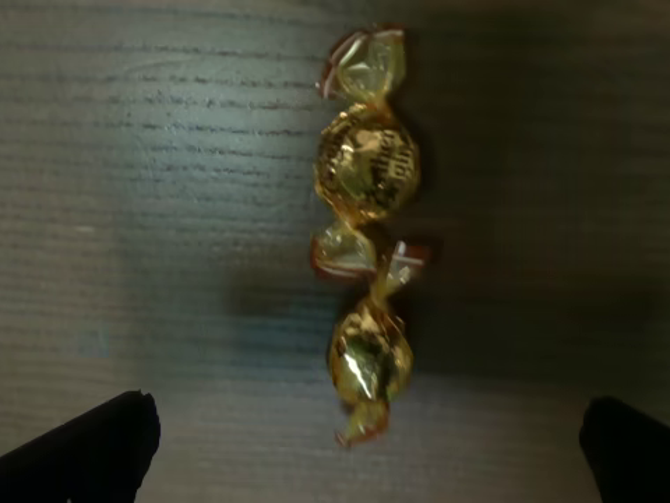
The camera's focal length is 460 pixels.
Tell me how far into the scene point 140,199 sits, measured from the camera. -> I'd estimate 11.9 cm.
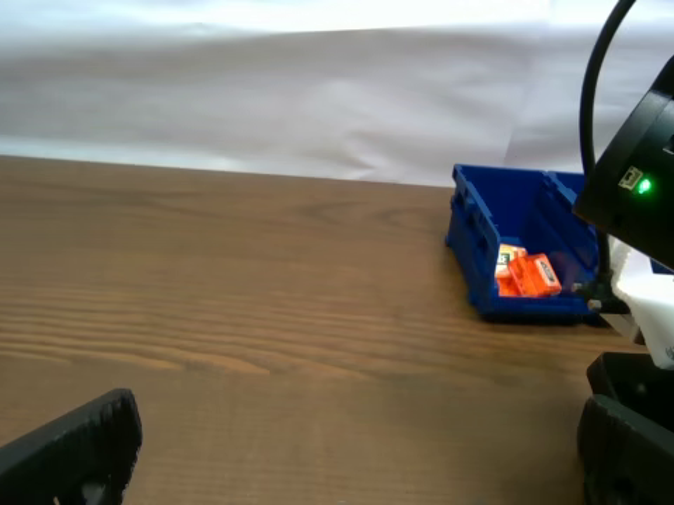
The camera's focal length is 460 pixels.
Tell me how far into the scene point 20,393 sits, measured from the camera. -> I'd estimate 29.9 cm.
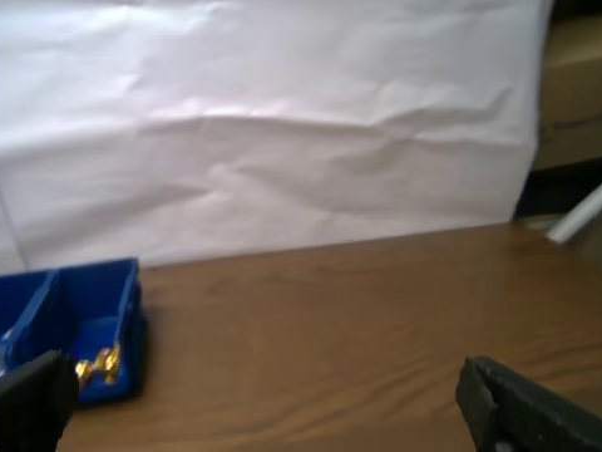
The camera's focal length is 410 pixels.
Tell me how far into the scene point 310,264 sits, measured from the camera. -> I'd estimate 63.1 cm.
